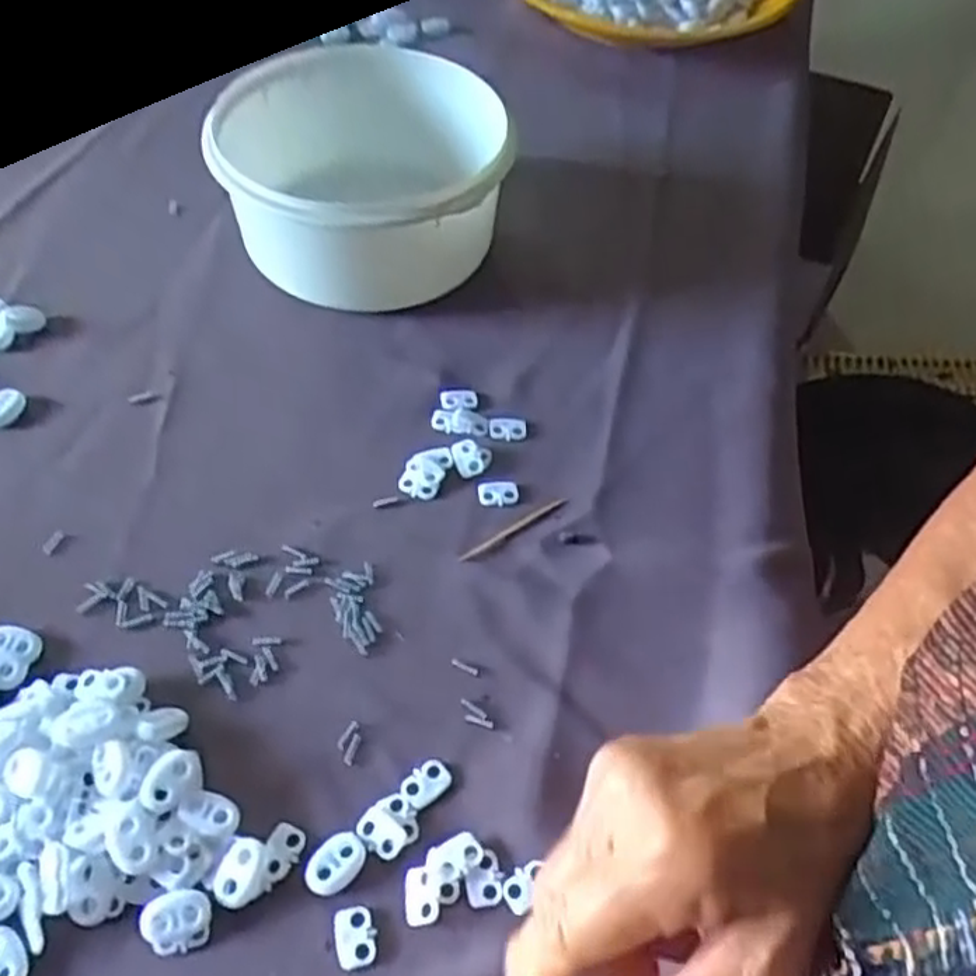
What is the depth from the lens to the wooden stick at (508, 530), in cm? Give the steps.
Edge pixels: (461, 562), (564, 499)
Actual span across the line of sight: about 5.6 cm
Span in pixels = sqrt((564 - 461)^2 + (562 - 499)^2) = 121 px
Focal length: about 880 px
Depth = focal length * actual span / span in pixels = 880 * 5.6 / 121 = 40.7 cm
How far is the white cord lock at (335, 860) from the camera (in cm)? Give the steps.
Edge pixels: (361, 839), (310, 890)
Actual span across the line of sight: about 2.6 cm
Span in pixels = sqrt((361 - 310)^2 + (890 - 839)^2) = 72 px
Depth = focal length * actual span / span in pixels = 880 * 2.6 / 72 = 31.8 cm
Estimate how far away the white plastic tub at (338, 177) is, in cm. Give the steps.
Edge pixels: (201, 154), (515, 154)
Actual span across the line of sight: about 17.5 cm
Span in pixels = 515 - 201 = 314 px
Depth = focal length * actual span / span in pixels = 880 * 17.5 / 314 = 49.0 cm
